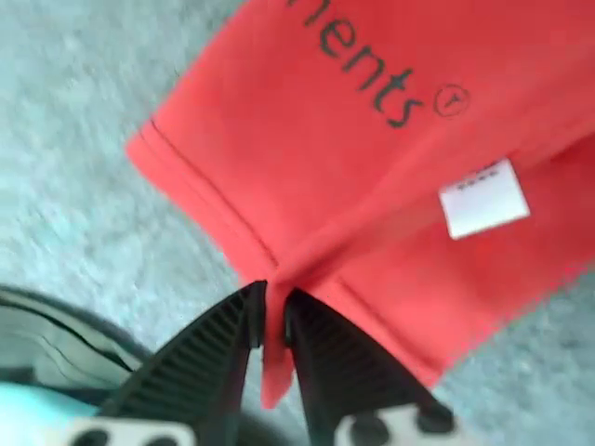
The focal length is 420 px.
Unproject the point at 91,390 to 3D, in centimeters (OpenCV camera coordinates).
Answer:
(-9.4, 7.6, 19.3)

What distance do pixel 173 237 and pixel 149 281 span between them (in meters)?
0.025

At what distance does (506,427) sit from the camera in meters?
0.181

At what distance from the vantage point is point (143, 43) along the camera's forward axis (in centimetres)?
16.1

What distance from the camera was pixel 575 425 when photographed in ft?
0.579

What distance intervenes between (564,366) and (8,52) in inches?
10.19

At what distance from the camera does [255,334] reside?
4.63 inches

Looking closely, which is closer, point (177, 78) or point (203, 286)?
point (177, 78)

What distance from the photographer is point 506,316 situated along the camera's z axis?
0.164m

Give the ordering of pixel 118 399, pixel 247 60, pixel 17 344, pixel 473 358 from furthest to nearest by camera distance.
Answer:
pixel 17 344 → pixel 473 358 → pixel 247 60 → pixel 118 399

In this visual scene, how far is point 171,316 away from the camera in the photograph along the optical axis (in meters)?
0.190

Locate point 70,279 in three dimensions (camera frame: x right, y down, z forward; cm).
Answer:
(-10.4, 2.5, 19.4)

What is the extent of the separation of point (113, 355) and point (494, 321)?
164mm

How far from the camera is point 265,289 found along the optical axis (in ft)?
0.418

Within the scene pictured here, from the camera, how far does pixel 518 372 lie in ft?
0.569

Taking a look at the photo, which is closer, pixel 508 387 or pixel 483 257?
pixel 483 257

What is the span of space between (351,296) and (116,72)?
5.00 inches
